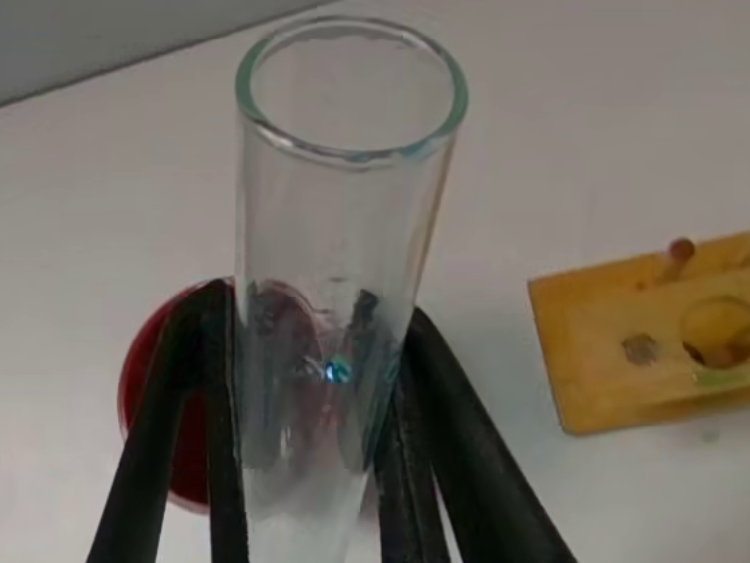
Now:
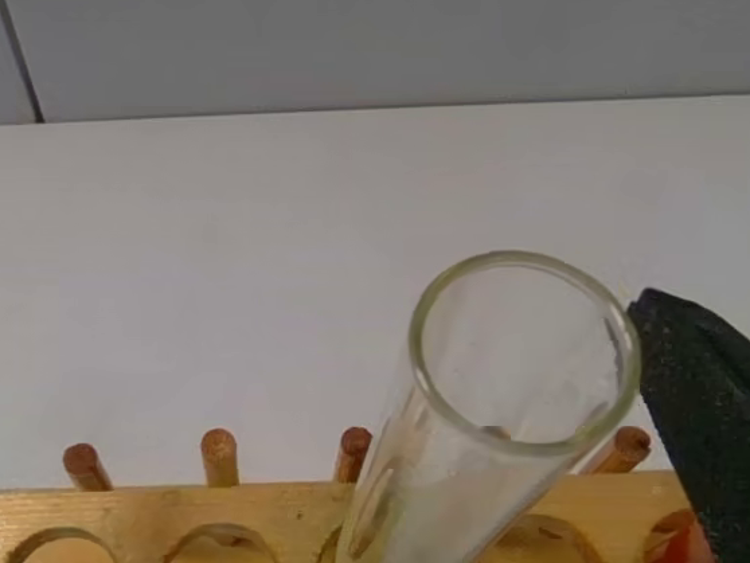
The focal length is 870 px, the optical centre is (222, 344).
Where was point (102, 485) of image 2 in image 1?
[690, 262]
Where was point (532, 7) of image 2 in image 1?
out of view
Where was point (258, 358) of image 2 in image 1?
[709, 128]
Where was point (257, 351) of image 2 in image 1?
[706, 123]
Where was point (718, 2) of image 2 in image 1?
out of view
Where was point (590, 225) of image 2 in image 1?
out of view
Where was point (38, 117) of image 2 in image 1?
out of view
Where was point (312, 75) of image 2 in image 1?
out of view
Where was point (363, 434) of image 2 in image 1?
out of view
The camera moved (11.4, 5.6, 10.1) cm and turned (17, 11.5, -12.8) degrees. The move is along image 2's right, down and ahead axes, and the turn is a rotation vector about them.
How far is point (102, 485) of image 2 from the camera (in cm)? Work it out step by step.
Match in image 1: (690, 262)
Lens distortion: small
Corrected for the turn = (690, 262) rotated by (-17, -11.5, 12.8) degrees = (473, 600)
Disparity in x = 473 - 102 = 371 px
Pixels from centre = 473 - 222 = 251 px
Depth = (focal length * move right - pixels from centre * move ahead) / disparity = (870 * 11.4 - 251 * 10.1) / 371 = (9918 - 2535.1) / 371 = 7382.9 / 371 = 19.9 cm
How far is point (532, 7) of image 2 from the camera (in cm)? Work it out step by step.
Match in image 1: out of view, so can't triangulate
Depth ~ 29.8 cm
